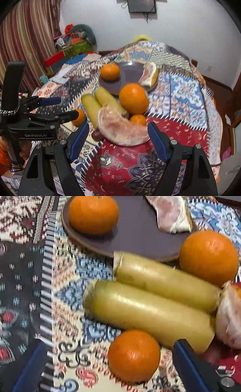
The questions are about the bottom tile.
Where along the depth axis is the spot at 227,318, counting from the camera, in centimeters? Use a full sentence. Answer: The z-distance from the camera to the spot at 227,318 is 12.9 cm.
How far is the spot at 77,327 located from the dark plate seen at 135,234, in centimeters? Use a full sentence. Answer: A straight line from the spot at 77,327 to the dark plate seen at 135,234 would be 15.7 cm long.
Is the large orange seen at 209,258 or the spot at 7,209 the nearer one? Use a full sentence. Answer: Comparing the large orange seen at 209,258 and the spot at 7,209, the smaller distance from the camera belongs to the large orange seen at 209,258.
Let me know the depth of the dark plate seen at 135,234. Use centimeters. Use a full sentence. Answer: The camera is separated from the dark plate seen at 135,234 by 25.9 cm.
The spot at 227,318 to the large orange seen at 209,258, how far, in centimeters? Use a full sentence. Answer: The Euclidean distance from the spot at 227,318 to the large orange seen at 209,258 measures 6.7 cm.
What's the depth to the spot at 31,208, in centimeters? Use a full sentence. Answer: In camera coordinates, the spot at 31,208 has a depth of 26.4 cm.
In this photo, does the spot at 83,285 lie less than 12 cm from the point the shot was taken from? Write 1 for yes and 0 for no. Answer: 0
